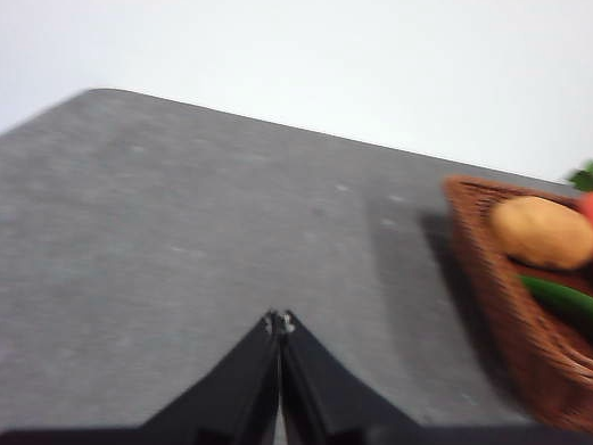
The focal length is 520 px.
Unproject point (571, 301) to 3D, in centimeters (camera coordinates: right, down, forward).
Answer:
(21.0, 6.0, 40.4)

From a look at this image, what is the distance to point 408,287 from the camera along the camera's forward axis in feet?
1.397

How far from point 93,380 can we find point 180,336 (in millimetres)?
58

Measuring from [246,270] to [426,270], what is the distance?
0.540ft

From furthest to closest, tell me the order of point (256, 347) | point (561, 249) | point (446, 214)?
point (446, 214) → point (561, 249) → point (256, 347)

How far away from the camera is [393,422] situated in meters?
0.079

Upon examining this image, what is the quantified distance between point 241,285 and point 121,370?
116mm

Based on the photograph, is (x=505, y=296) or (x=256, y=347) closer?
(x=256, y=347)

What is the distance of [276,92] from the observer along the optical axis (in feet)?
2.400

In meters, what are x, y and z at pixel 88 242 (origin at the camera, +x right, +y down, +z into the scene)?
(-0.155, 0.015, 0.380)

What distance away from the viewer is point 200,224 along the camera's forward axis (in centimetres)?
44.1

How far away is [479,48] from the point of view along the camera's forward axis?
0.708 metres

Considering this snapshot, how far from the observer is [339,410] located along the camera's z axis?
0.083m

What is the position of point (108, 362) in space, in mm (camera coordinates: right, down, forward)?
(-104, 78, 285)

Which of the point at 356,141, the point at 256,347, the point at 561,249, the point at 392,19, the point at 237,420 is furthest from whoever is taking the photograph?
the point at 356,141

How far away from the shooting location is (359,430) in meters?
0.058

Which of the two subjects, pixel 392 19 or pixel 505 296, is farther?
pixel 392 19

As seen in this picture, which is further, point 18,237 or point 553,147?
point 553,147

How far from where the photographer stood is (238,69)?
2.353ft

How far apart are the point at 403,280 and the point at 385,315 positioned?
60 mm

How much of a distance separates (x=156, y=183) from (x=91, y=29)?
1.098 ft

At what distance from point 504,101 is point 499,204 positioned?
0.307 m

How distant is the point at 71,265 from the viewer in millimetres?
352
